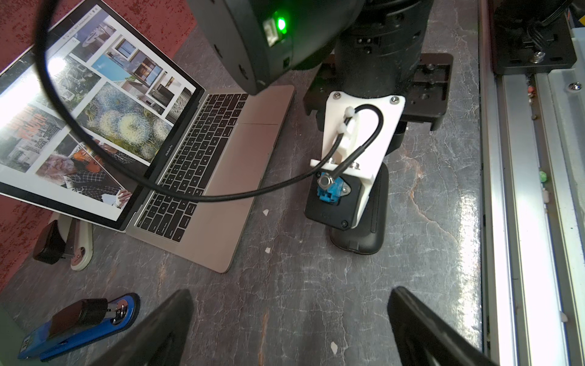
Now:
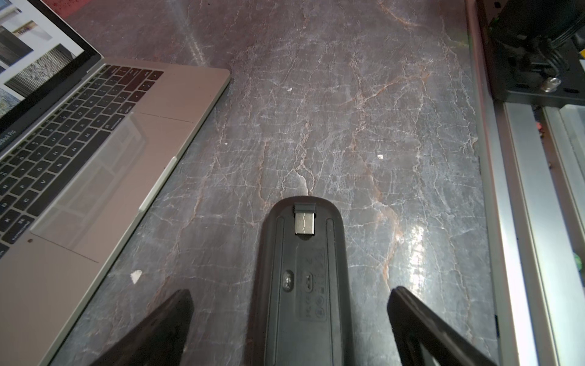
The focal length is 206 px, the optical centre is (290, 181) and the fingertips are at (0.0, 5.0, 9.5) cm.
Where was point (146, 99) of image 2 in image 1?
[243, 114]
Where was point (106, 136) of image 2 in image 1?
[226, 140]
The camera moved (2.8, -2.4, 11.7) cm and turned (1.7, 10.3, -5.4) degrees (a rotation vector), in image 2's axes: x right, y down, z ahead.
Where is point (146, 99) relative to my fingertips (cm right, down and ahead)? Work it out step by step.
In image 1: (243, 114)
Lens distortion: small
Without the rotation = (243, 114) rotated by (-1.7, -10.3, 5.4) degrees = (209, 111)
Parallax in x = 209 - 146 = 63 px
Pixels from centre = 209 - 290 = -81 px
Depth = (focal length · move right - pixels from centre · move ahead) / parallax = (206 · 2.8 - (-81) · 11.7) / 63 = (576.8 - (-947.7)) / 63 = 1524.5 / 63 = 24.2 cm
Right of the camera ≈ -17.1 cm
Down from the camera ≈ -8.9 cm
From the fingertips = (right, down, depth) - fingertips = (-17.1, -8.9, 24.2) - (0.0, 5.0, 9.5) = (-17.1, -13.9, 14.7) cm
If I closed now, would that point be between the fingertips? no
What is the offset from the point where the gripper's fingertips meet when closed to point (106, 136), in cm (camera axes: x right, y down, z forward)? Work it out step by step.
In image 1: (226, 140)
Lens distortion: small
Without the rotation = (226, 140) rotated by (-1.7, -10.3, 5.4) degrees = (187, 135)
Parallax in x = 187 - 106 = 81 px
Pixels from centre = 187 - 290 = -103 px
Depth = (focal length · move right - pixels from centre · move ahead) / parallax = (206 · 2.8 - (-103) · 11.7) / 81 = (576.8 - (-1205.1)) / 81 = 1781.9 / 81 = 22.0 cm
Right of the camera ≈ -19.7 cm
Down from the camera ≈ -4.6 cm
From the fingertips = (right, down, depth) - fingertips = (-19.7, -4.6, 22.0) - (0.0, 5.0, 9.5) = (-19.7, -9.6, 12.5) cm
If I closed now, would that point be between the fingertips? no
